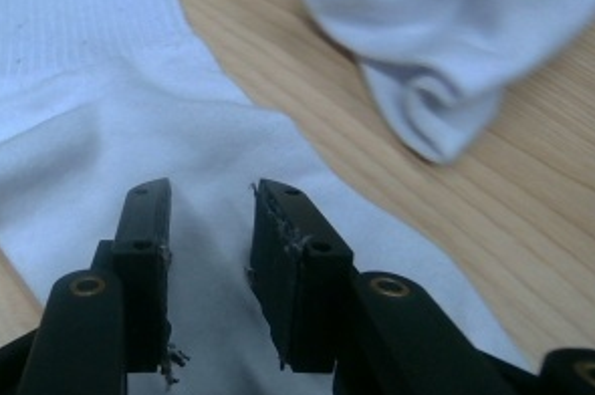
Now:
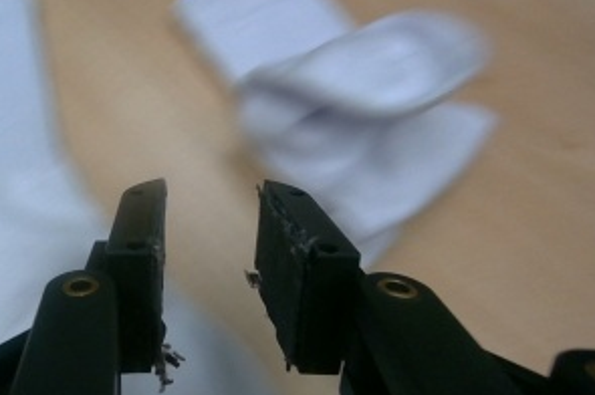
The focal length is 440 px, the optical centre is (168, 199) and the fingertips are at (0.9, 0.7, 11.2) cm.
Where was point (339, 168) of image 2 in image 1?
[429, 29]
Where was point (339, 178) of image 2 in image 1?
[427, 41]
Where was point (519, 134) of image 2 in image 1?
out of view
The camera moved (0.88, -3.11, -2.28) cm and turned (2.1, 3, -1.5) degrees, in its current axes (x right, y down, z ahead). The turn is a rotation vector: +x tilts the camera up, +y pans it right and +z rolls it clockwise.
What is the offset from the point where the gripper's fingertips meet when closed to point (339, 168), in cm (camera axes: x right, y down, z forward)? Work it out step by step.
Same point in image 1: (429, 29)
Lens distortion: small
With the camera's turn undone = (429, 29) rotated by (-2.1, -3, 1.5) degrees = (400, 58)
Disparity in y = 58 − 168 = -110 px
Pixels from centre = 58 − 199 = -141 px
Depth = (focal length × move down − pixels from centre × move ahead) ÷ disparity = (440 × (-3.11) − (-141) × (-2.28)) ÷ (-110) = (-1368.4 − 321.48) ÷ (-110) = -1689.88 ÷ (-110) = 15.4 cm
Right of the camera = (x − centre x) × depth ÷ focal length = (339 − 168) × 15.4 ÷ 440 = 6.0 cm
Down from the camera = (y − centre y) × depth ÷ focal length = (168 − 199) × 15.4 ÷ 440 = -1.1 cm
Offset = (right, down, depth) − fingertips = (6.0, -1.1, 15.4) − (0.9, 0.7, 11.2) = (5.1, -1.8, 4.2) cm
Between the fingers? no
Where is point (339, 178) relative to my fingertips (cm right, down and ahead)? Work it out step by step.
Same point in image 1: (427, 41)
Lens distortion: small
With the camera's turn undone = (427, 41) rotated by (-2.1, -3, 1.5) degrees = (398, 69)
Disparity in y = 69 − 178 = -109 px
Pixels from centre = 69 − 199 = -130 px
Depth = (focal length × move down − pixels from centre × move ahead) ÷ disparity = (440 × (-3.11) − (-130) × (-2.28)) ÷ (-109) = (-1368.4 − 296.4) ÷ (-109) = -1664.8 ÷ (-109) = 15.3 cm
Right of the camera = (x − centre x) × depth ÷ focal length = (339 − 168) × 15.3 ÷ 440 = 5.9 cm
Down from the camera = (y − centre y) × depth ÷ focal length = (178 − 199) × 15.3 ÷ 440 = -0.7 cm
Offset = (right, down, depth) − fingertips = (5.9, -0.7, 15.3) − (0.9, 0.7, 11.2) = (5.0, -1.4, 4.1) cm
Between the fingers? no
